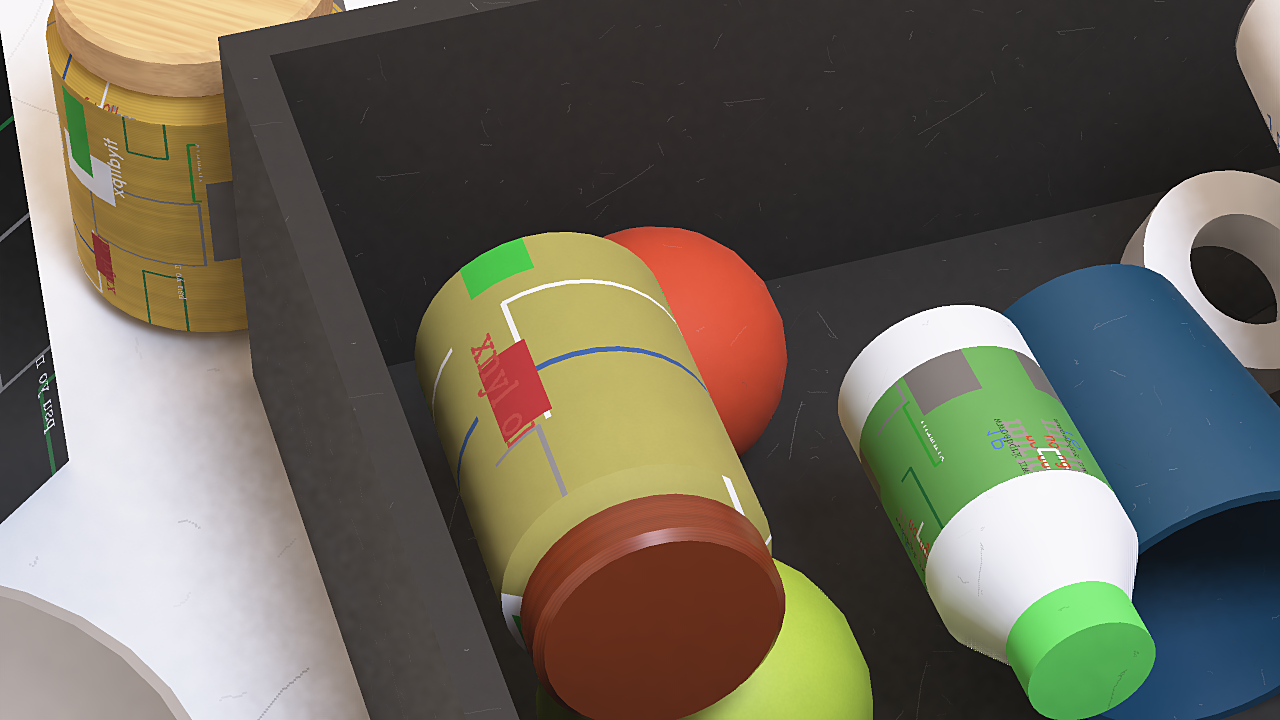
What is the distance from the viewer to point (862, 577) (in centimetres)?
93.1

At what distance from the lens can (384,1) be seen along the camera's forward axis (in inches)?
42.86

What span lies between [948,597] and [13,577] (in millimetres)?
256

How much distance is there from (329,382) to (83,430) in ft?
0.496

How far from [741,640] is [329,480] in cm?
13.8

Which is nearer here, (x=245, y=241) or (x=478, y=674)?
(x=478, y=674)

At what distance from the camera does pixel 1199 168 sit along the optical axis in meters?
1.028

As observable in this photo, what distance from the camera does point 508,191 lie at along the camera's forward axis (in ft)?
3.116

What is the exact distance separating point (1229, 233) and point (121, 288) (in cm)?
29.5

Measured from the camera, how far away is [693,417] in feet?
2.608

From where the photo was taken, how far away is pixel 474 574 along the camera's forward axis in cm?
93.2

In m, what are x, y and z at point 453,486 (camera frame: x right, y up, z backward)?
(-0.048, -0.033, -0.952)

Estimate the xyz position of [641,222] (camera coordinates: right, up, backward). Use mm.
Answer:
(0, 36, -973)

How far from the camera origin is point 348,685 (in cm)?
91.0

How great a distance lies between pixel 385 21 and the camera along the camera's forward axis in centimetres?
90.1

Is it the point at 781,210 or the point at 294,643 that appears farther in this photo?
the point at 781,210
